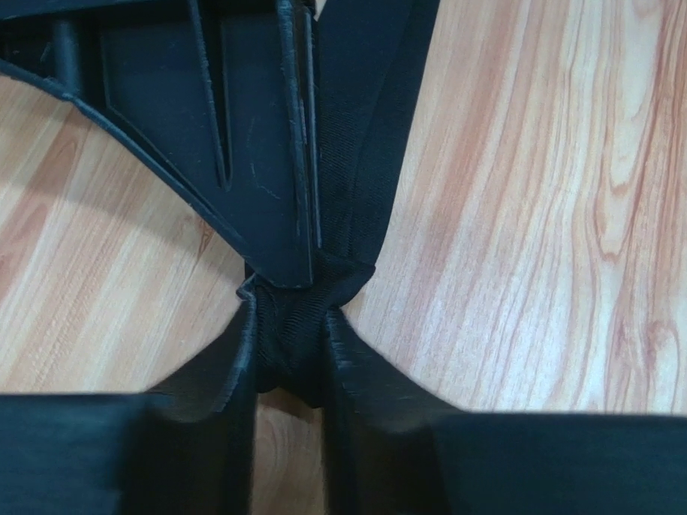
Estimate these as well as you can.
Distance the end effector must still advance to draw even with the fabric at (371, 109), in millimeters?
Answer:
68 mm or so.
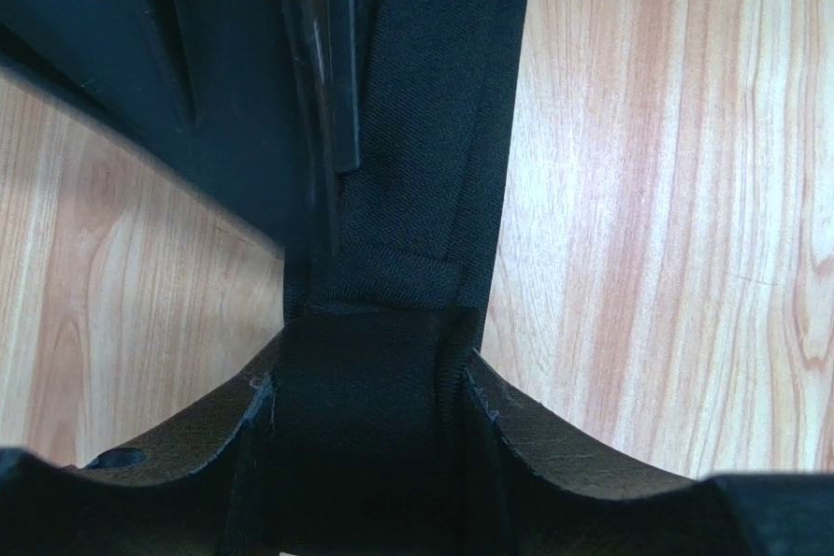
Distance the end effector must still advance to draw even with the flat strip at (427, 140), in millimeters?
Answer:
42 mm or so.
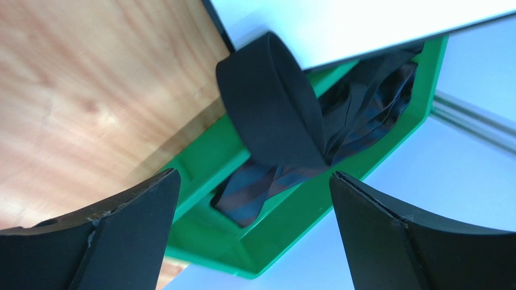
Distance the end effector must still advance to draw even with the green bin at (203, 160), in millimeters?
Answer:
47 mm or so.
